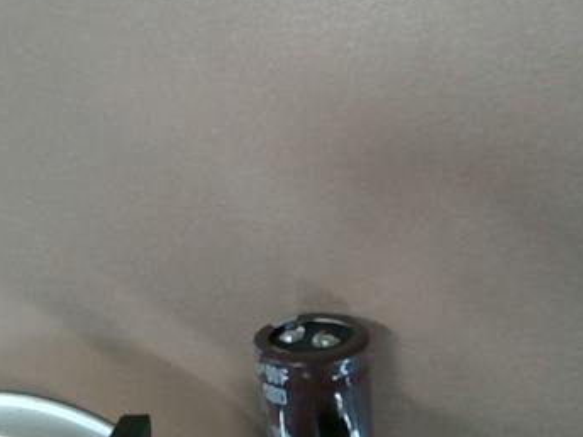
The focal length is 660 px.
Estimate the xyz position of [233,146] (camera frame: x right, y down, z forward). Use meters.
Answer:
(-0.015, -0.019, 0.172)

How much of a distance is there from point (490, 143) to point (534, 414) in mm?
72

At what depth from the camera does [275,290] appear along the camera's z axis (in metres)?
0.180

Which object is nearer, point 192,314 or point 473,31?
point 473,31

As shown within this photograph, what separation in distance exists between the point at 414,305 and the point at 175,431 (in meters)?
0.085

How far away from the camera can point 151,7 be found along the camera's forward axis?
0.168m

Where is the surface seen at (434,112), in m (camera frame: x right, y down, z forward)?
(0.034, -0.025, 0.158)

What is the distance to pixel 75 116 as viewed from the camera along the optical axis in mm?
181

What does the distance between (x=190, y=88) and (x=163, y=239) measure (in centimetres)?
4.3

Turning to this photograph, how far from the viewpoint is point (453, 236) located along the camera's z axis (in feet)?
0.540

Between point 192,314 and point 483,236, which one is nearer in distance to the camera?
point 483,236

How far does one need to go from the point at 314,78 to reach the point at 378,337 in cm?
7.0

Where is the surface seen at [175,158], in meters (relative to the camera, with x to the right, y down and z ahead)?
(-0.031, -0.016, 0.177)

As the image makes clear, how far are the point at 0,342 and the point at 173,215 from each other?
0.078 metres

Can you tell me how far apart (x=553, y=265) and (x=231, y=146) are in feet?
0.281

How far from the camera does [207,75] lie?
0.169 meters

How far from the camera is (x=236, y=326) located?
0.609 ft

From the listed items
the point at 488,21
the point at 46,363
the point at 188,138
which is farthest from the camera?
the point at 46,363

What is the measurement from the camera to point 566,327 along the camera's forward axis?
164mm

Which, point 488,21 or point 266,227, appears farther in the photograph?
point 266,227

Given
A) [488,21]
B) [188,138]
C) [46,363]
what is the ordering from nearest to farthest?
[488,21], [188,138], [46,363]

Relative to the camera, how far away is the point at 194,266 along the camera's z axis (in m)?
0.184

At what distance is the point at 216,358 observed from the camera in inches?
7.48
